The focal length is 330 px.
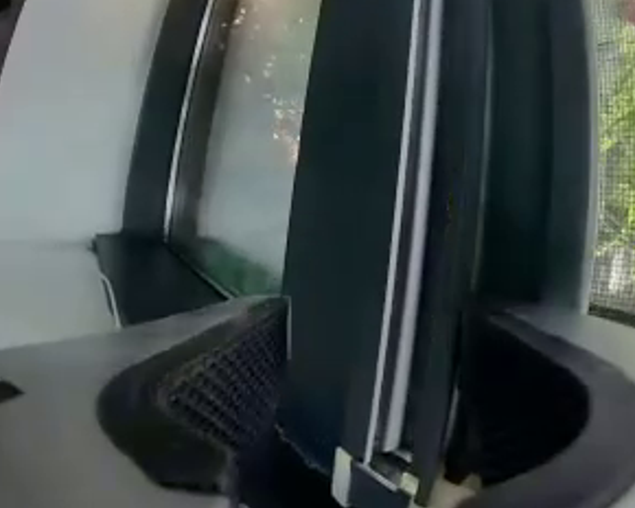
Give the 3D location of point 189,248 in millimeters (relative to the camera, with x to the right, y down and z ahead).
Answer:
(-246, -3, 653)

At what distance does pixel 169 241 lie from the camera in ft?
2.221

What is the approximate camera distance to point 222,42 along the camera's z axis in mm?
601

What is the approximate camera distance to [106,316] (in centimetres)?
43.3

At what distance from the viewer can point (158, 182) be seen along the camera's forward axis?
25.66 inches

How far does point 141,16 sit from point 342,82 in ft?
2.288

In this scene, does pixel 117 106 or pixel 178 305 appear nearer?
pixel 178 305

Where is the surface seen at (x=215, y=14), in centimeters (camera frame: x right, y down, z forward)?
(-24.4, -49.5, 58.9)

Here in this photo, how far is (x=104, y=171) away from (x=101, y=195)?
0.048 meters

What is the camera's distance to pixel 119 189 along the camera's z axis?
63.9cm

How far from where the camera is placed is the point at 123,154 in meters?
0.623

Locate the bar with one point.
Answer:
(432, 16)

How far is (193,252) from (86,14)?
523 millimetres

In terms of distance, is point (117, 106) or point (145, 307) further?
point (117, 106)

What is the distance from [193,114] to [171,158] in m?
0.100

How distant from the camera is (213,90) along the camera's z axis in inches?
24.77

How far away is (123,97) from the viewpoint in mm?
589
